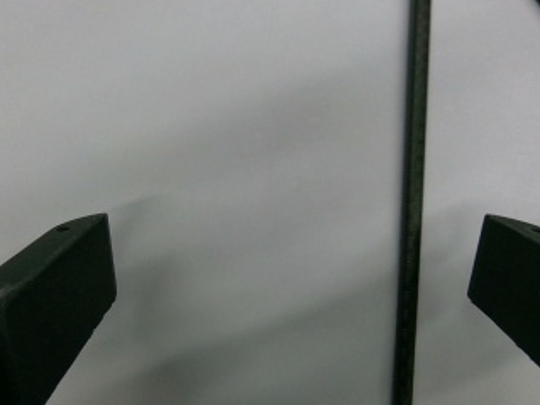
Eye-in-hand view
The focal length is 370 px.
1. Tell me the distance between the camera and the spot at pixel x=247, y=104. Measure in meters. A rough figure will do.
0.12 m
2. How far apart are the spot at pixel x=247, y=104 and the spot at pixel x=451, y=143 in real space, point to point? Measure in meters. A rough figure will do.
0.06 m
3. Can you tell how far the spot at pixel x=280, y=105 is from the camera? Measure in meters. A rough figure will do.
0.12 m
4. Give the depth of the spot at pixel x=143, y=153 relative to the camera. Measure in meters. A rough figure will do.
0.12 m
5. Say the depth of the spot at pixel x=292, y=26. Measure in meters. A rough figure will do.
0.12 m
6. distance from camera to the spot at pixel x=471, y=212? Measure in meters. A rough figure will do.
0.11 m
